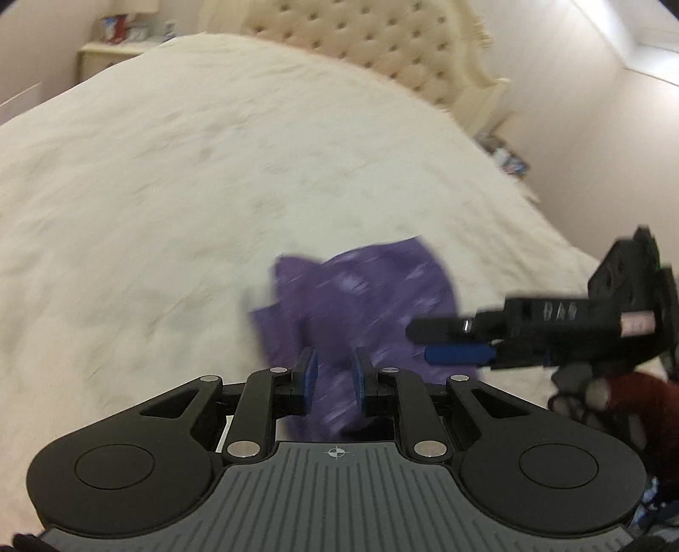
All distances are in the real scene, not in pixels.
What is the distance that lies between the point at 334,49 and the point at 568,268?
4.738 ft

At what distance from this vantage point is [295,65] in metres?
1.027

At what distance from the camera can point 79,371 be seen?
0.153 meters

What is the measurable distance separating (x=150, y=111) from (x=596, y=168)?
2.429m

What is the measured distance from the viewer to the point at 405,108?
3.949 feet

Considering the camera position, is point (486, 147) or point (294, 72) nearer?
point (294, 72)

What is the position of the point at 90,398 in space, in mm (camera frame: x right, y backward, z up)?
(-163, -148, -74)

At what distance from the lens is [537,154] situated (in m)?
1.778

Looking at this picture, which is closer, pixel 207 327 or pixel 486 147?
pixel 207 327

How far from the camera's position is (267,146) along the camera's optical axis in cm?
49.9

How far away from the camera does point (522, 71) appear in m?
1.369

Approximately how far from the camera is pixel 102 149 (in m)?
0.301

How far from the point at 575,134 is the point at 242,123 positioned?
7.674ft

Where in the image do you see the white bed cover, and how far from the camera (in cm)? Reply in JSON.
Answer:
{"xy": [169, 191], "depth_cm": 31.6}

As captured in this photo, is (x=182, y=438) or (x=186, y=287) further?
(x=186, y=287)

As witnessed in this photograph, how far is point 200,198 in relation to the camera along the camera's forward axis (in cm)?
33.4

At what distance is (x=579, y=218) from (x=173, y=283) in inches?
92.17

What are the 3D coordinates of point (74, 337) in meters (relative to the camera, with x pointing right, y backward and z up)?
(-0.191, -0.165, -0.038)

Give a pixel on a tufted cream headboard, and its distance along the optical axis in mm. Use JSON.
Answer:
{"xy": [382, 38], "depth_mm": 1239}

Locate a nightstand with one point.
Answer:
[114,50]

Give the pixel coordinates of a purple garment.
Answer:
(374,289)
